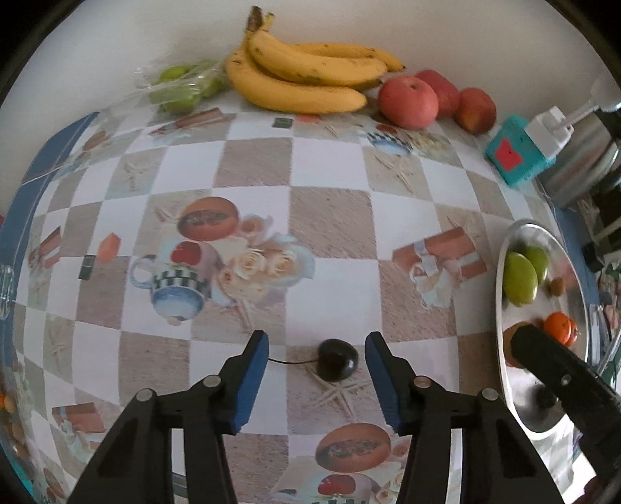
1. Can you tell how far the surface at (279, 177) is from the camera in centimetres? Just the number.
18.7
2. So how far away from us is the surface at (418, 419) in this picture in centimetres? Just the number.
6.1
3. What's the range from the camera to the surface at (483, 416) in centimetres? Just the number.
5.3
